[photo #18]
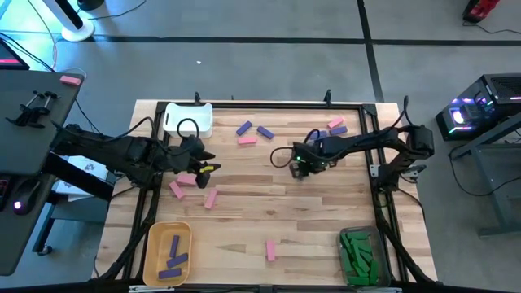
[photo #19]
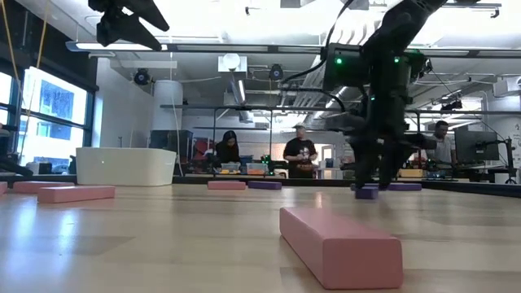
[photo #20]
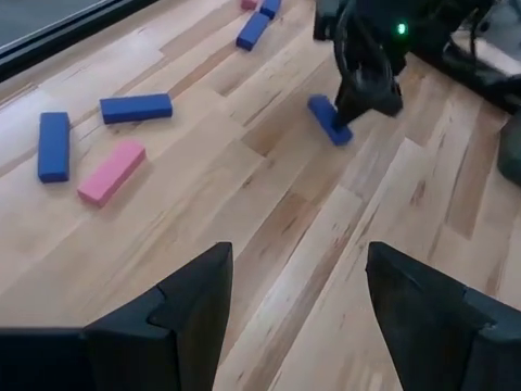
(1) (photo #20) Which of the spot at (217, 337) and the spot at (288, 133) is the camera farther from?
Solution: The spot at (288, 133)
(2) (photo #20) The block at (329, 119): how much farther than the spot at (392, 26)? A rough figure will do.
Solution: About 12 centimetres
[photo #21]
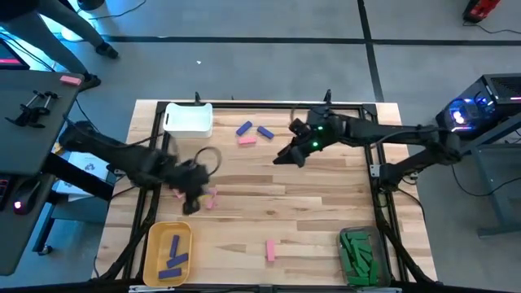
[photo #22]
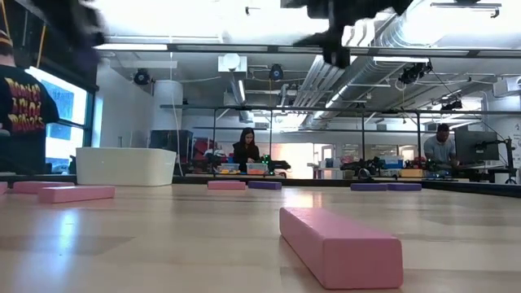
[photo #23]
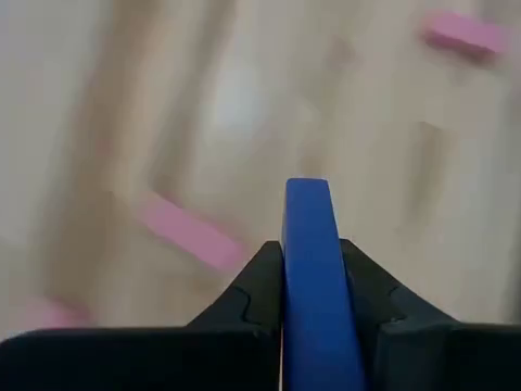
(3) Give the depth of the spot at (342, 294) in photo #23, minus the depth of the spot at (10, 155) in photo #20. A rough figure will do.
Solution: -27 centimetres
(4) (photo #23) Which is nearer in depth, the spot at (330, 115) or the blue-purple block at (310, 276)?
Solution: The blue-purple block at (310, 276)
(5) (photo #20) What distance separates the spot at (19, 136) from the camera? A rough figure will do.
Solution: About 36 centimetres
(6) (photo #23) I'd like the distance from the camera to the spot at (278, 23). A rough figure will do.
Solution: About 28 centimetres
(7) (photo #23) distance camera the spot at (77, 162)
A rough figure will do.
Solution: About 25 centimetres
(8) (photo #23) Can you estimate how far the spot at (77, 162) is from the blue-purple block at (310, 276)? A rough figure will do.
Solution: About 22 centimetres
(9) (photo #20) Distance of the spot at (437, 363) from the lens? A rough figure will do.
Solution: About 7 centimetres
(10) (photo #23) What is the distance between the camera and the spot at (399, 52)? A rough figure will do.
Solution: About 31 centimetres
